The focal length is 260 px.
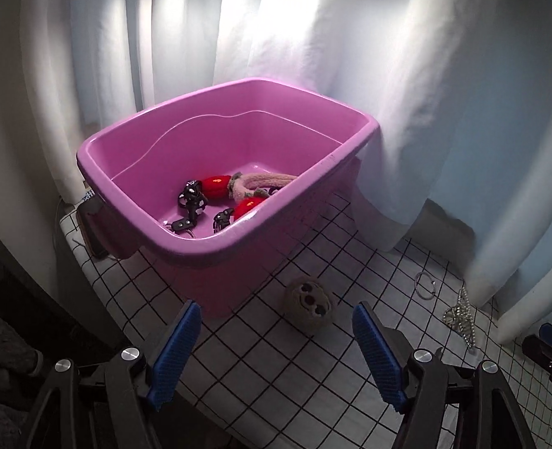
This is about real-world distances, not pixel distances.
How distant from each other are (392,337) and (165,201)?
38.9cm

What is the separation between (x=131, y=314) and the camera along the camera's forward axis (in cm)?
28.9

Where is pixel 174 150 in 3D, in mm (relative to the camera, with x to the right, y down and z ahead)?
(-155, -116, 359)

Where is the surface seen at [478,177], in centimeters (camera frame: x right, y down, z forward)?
(33.2, -8.2, 31.7)

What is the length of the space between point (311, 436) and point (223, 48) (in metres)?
0.64

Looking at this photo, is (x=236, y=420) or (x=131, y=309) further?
(x=131, y=309)

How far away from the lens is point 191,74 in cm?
49.8

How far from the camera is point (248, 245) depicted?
6.61 inches

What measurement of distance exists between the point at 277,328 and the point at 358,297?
5.09 inches

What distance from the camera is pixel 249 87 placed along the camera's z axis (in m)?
0.41

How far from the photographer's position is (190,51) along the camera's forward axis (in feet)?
1.49

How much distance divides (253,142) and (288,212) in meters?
0.34

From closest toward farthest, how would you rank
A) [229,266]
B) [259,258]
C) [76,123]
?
[229,266] < [259,258] < [76,123]

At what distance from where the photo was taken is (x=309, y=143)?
0.44 m

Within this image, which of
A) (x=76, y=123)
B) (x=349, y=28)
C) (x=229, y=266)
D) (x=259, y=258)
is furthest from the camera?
(x=76, y=123)

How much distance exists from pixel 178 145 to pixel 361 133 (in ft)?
0.87

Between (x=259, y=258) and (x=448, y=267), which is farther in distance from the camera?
(x=448, y=267)

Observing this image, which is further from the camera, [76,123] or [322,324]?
[76,123]

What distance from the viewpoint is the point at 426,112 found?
255 mm

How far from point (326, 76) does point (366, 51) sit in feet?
0.28

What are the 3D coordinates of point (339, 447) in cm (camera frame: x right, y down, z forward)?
(7.3, 25.6, 20.3)

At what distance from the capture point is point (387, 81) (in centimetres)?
31.4

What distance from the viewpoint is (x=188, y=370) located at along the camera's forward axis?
25.4 centimetres
